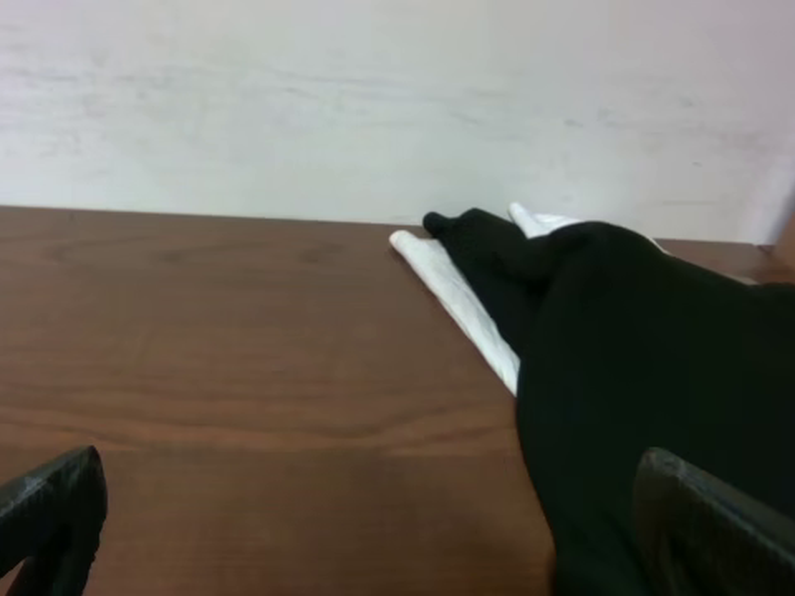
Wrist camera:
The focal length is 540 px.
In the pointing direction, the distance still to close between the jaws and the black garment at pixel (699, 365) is 248mm.
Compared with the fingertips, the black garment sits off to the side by 231mm right.
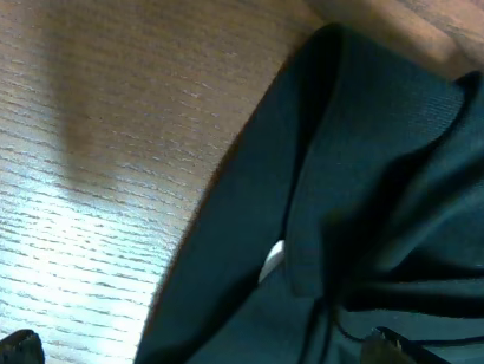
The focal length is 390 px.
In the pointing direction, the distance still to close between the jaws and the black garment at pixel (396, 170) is 82mm.
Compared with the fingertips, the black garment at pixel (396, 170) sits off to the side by 82mm right.
